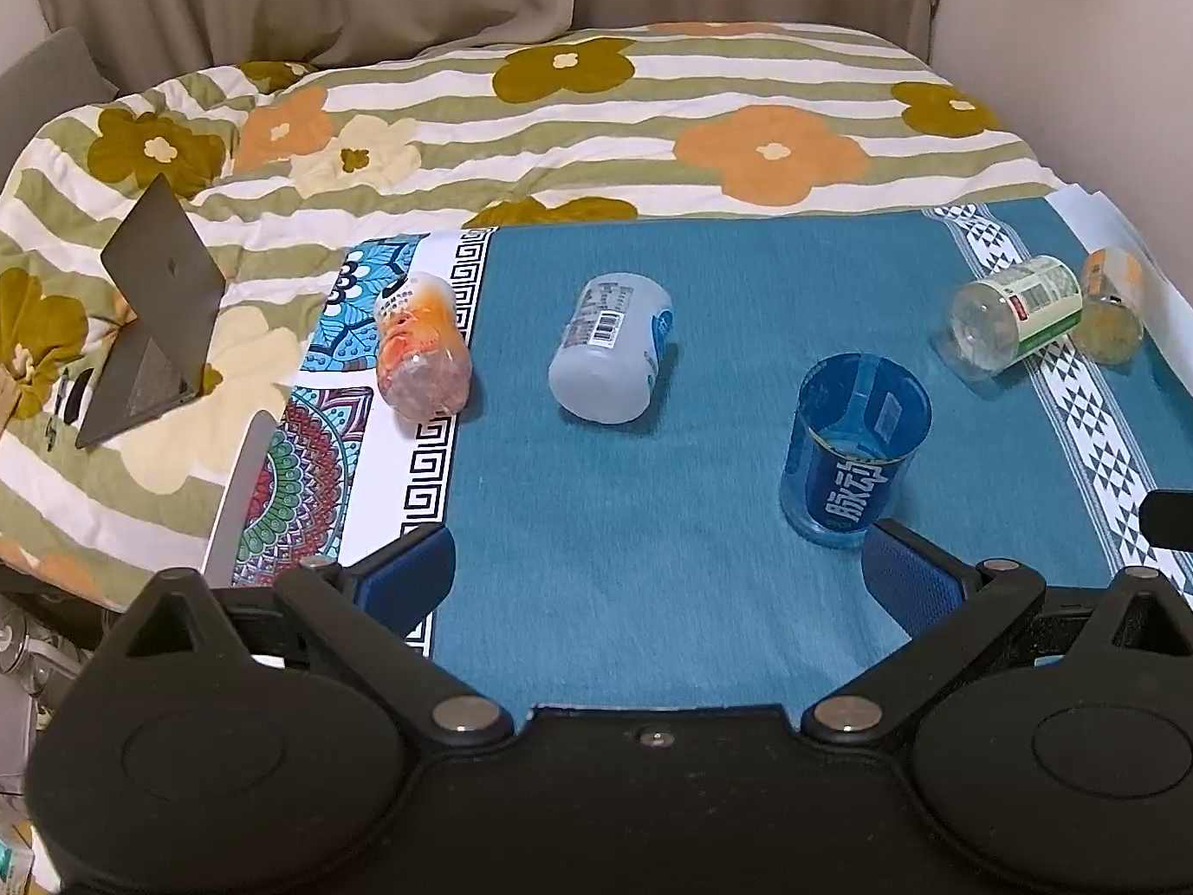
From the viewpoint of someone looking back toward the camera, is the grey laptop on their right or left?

right

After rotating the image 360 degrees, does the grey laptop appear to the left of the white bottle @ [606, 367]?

yes

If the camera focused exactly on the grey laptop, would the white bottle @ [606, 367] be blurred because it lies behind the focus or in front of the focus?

in front of the focus

